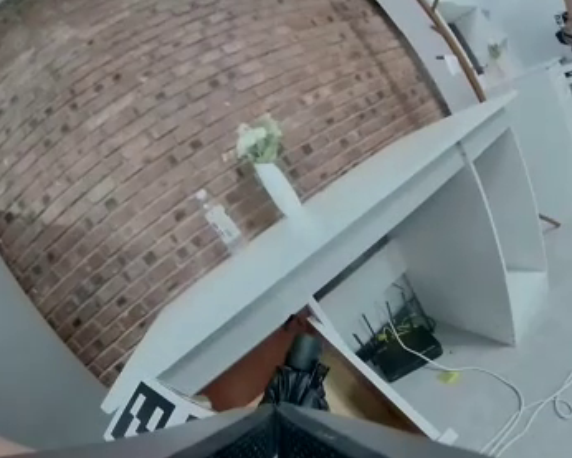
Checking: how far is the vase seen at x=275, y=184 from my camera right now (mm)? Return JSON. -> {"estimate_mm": 793}
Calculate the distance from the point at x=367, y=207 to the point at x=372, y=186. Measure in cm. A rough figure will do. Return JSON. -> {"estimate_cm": 14}
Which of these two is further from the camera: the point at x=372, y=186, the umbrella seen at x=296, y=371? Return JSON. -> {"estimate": "point at x=372, y=186"}
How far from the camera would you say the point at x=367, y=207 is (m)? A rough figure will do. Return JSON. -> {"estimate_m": 0.36}
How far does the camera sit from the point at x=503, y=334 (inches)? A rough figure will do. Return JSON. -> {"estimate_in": 25}
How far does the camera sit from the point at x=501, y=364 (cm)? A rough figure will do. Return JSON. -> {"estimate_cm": 58}
